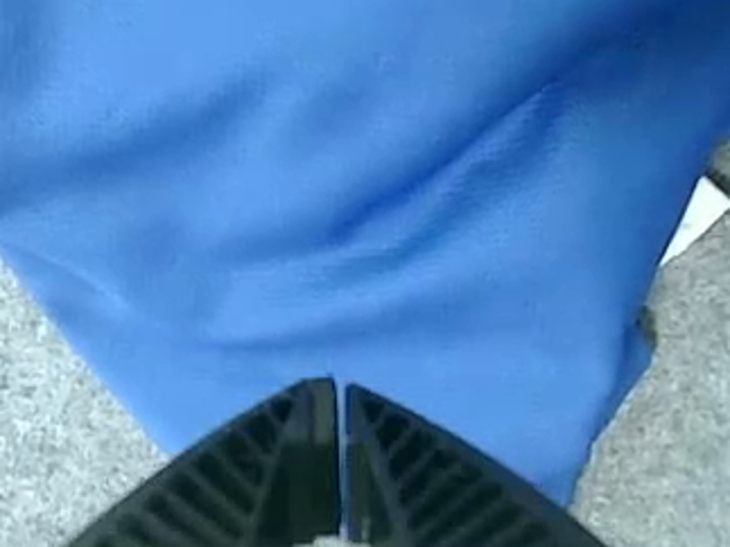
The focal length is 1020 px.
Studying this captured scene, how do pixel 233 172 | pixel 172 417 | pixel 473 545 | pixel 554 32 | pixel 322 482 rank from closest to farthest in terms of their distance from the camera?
pixel 473 545, pixel 322 482, pixel 554 32, pixel 233 172, pixel 172 417

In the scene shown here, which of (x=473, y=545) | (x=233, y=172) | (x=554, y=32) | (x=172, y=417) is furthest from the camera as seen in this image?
(x=172, y=417)

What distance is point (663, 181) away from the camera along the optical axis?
19.7 cm

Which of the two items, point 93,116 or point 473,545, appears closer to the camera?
point 473,545

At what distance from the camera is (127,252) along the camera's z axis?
215mm

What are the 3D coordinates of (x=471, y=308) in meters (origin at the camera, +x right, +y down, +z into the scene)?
(0.022, 0.007, 0.210)

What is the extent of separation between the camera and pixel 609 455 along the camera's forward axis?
23.8 cm

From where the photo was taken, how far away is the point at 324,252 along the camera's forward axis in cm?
21.2

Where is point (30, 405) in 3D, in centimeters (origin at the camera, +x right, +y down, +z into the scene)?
(-8.8, 3.5, 27.3)

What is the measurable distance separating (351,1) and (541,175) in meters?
0.051

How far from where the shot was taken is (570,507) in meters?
0.243

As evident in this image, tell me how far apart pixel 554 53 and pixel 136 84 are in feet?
0.252

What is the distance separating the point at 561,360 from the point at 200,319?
3.09 inches

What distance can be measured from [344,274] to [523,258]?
38 millimetres

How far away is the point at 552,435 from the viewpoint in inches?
8.50

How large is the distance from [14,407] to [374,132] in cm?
14.1

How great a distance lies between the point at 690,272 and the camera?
0.735 ft

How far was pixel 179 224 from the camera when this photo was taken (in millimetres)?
210

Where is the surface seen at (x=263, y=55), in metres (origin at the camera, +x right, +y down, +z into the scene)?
(-0.018, -0.039, 0.183)

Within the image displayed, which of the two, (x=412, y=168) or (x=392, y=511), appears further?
(x=412, y=168)

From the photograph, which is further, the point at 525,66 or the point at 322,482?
the point at 525,66

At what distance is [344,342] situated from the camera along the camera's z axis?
221 millimetres
